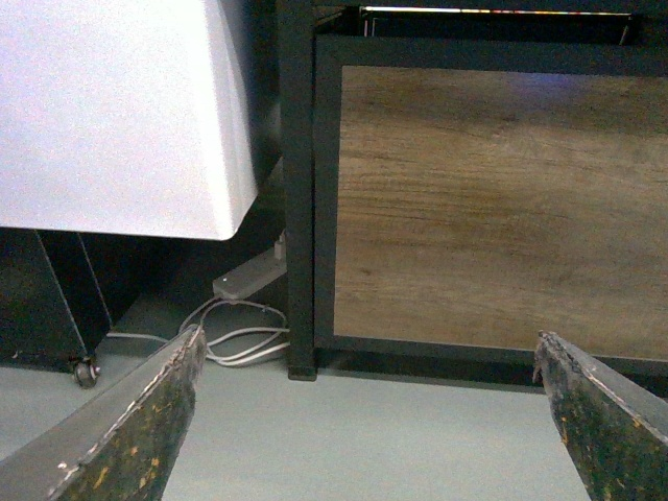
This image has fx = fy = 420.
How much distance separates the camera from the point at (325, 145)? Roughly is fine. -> 50cm
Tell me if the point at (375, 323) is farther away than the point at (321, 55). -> yes
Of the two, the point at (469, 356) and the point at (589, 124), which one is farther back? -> the point at (469, 356)
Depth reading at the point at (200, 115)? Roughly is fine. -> 41cm
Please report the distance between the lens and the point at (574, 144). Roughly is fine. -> 47cm
